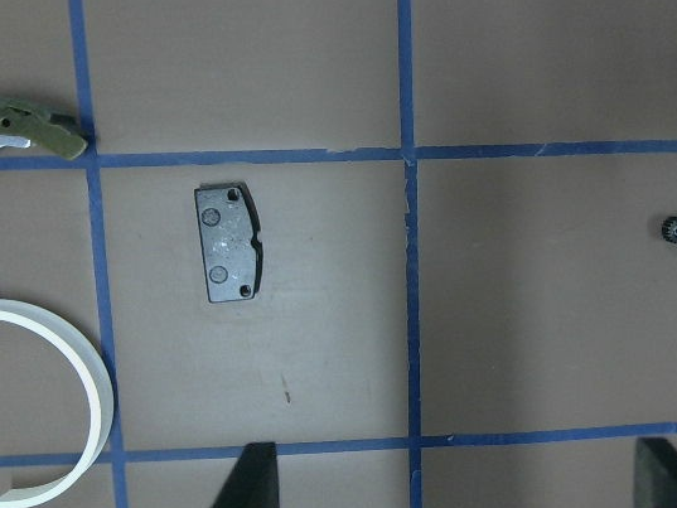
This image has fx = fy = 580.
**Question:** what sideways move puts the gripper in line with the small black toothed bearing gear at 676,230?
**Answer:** Right 20.1cm

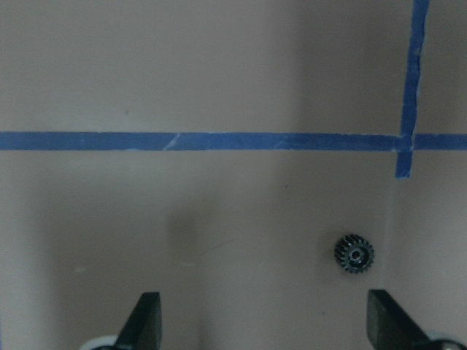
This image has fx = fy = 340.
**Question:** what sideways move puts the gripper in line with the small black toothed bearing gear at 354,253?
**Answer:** Right 6.0cm

